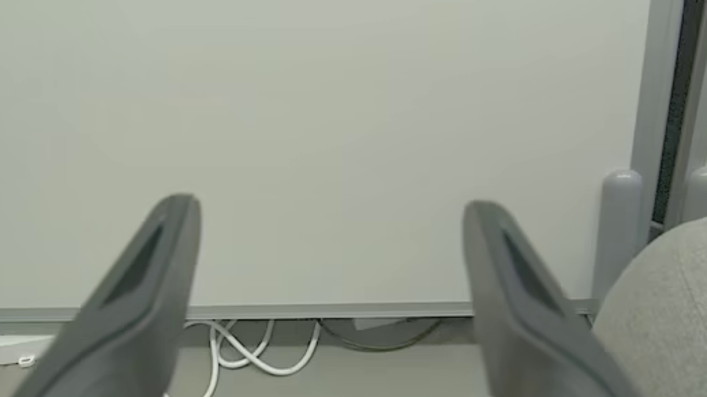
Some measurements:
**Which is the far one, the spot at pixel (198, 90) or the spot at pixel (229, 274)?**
spot at pixel (229, 274)

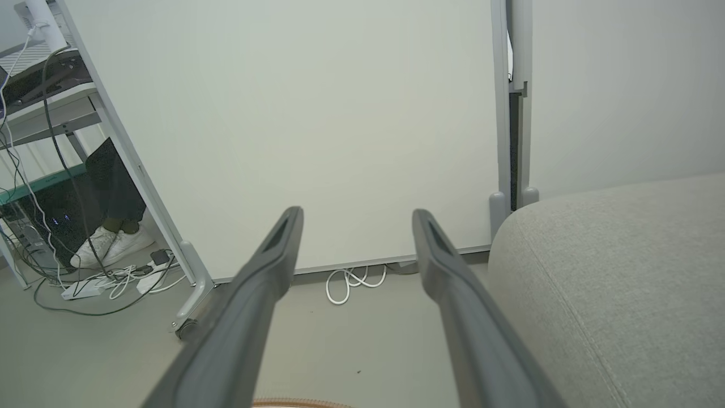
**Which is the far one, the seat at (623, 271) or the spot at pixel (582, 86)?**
spot at pixel (582, 86)

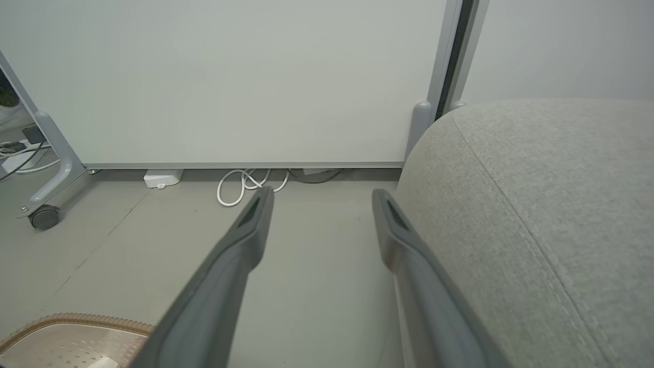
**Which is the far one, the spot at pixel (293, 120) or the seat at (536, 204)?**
spot at pixel (293, 120)

